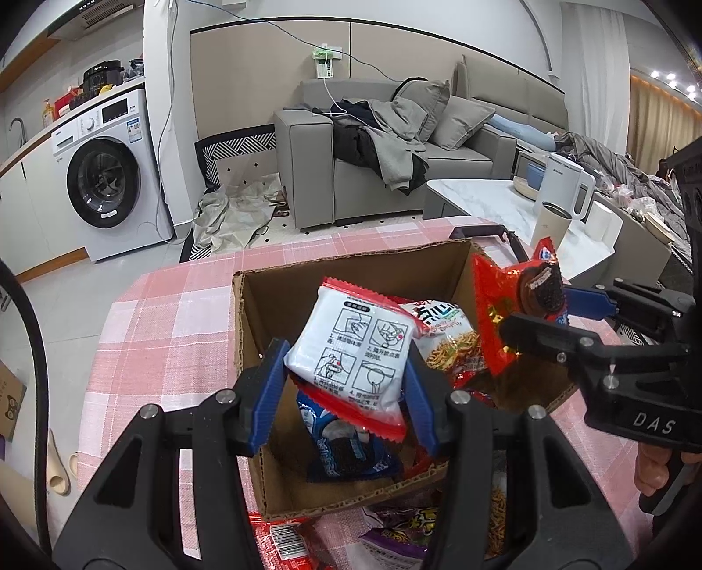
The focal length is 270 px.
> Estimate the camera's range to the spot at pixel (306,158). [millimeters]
1045 millimeters from the camera.
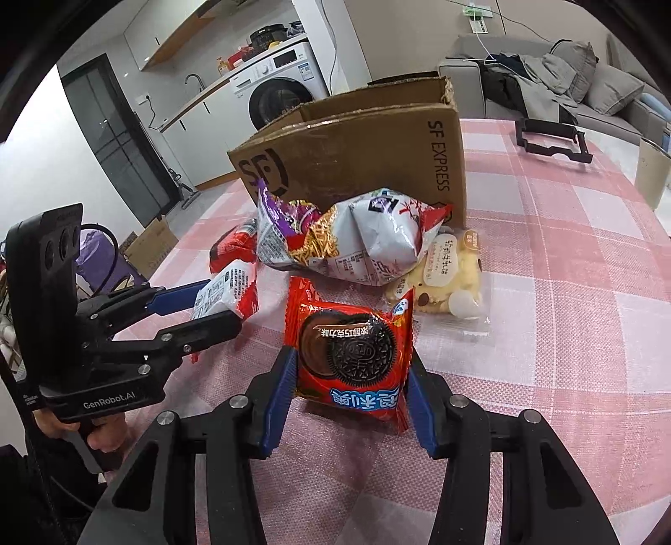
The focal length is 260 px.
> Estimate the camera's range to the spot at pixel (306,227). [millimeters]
173 millimeters from the camera.
